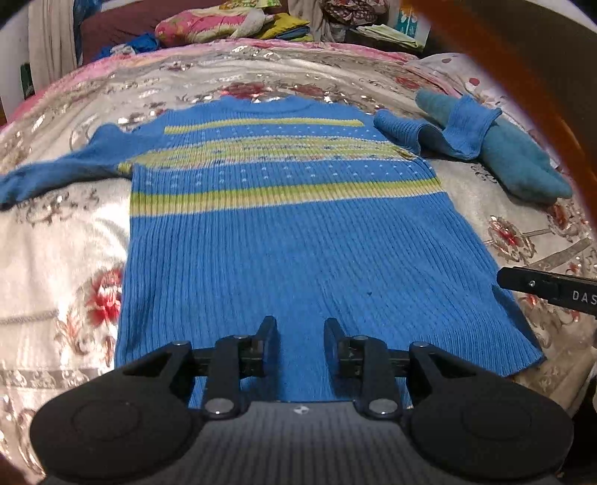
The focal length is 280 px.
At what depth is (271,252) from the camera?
0.676 feet

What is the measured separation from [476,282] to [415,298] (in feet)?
0.24

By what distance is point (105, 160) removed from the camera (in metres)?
0.23

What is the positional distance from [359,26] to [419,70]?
1.10 m

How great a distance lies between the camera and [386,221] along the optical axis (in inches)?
9.55

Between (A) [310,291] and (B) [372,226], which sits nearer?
(A) [310,291]

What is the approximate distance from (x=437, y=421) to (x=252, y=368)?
0.07 metres

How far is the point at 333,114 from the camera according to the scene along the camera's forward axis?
38.1 cm

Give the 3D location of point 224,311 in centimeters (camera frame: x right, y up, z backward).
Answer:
(-4.9, -3.4, -17.3)

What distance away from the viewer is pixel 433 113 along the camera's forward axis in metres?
0.45

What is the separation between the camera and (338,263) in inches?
8.16

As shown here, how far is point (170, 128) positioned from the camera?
302 mm

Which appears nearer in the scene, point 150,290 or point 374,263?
point 150,290

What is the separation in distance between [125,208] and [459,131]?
498 millimetres

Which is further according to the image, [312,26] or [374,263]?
[312,26]

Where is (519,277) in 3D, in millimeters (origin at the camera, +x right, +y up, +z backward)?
(170, -14, -167)

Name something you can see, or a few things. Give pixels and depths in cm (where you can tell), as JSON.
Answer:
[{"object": "floral bedspread", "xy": [56, 261]}, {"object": "blue striped sweater", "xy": [284, 231], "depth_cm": 21.9}]

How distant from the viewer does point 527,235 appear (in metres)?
0.29
